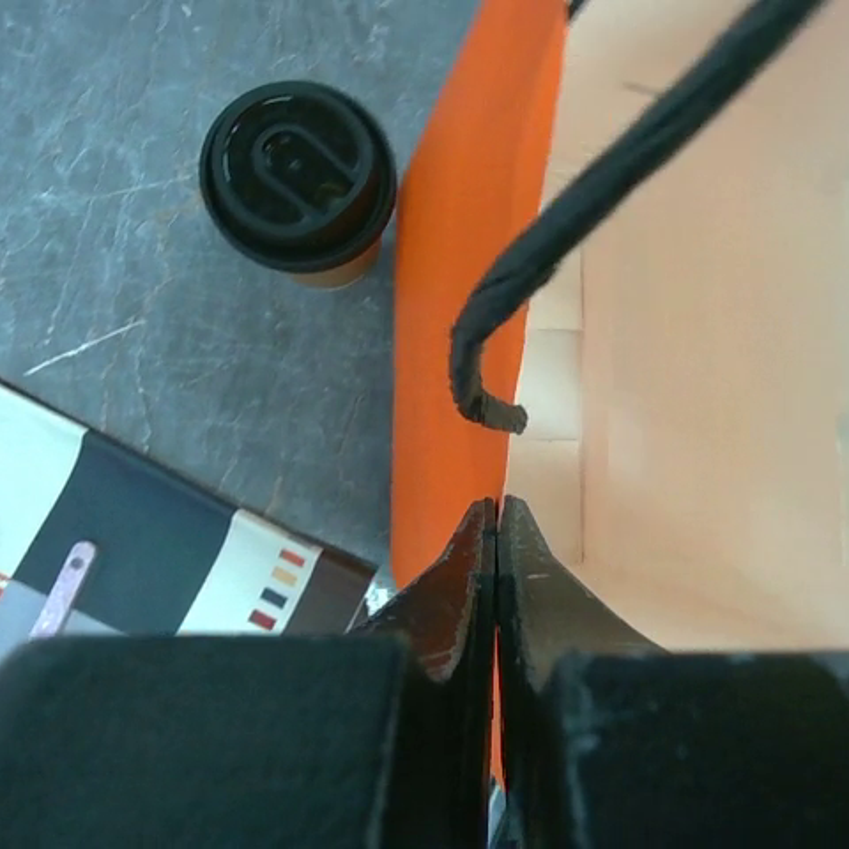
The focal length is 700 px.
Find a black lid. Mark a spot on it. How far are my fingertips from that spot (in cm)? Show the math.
Where the fingertips would meet: pixel (497, 514), depth ≈ 14.9 cm
Black lid: pixel (296, 160), depth ≈ 30.7 cm
Forward = object depth - fingertip depth = 30.7 - 14.9 = 15.8 cm
Right of the fingertips ≈ -9.2 cm
Down from the fingertips ≈ -13.8 cm
Distance = sqrt(forward^2 + right^2 + down^2) = sqrt(15.8^2 + (-9.2)^2 + (-13.8)^2) = 22.9 cm
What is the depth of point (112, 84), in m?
0.400
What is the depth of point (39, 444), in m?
0.375
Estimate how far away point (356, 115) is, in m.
0.311
